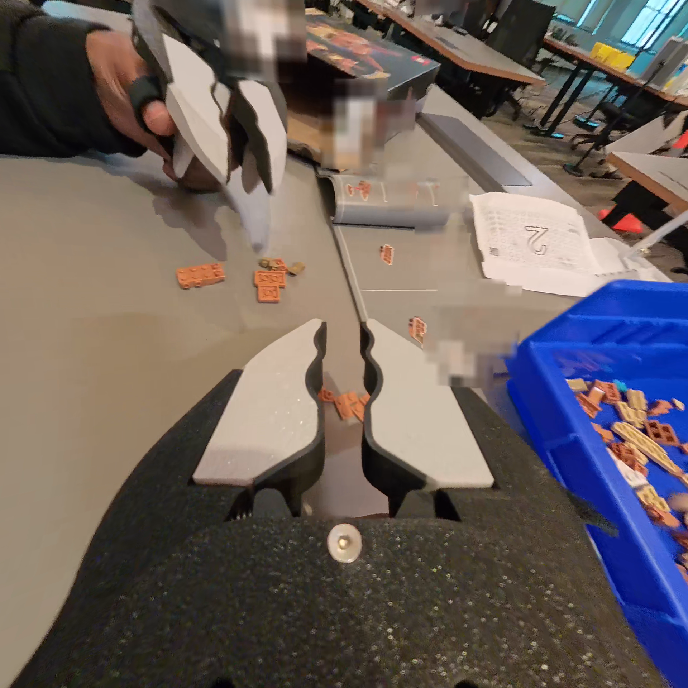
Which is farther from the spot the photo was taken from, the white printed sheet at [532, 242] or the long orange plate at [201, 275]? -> The white printed sheet.
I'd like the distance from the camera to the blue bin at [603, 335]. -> 19.3 centimetres.
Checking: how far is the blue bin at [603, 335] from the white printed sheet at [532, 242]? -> 20.6 centimetres.
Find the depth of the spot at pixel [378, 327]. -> 11.9 centimetres.
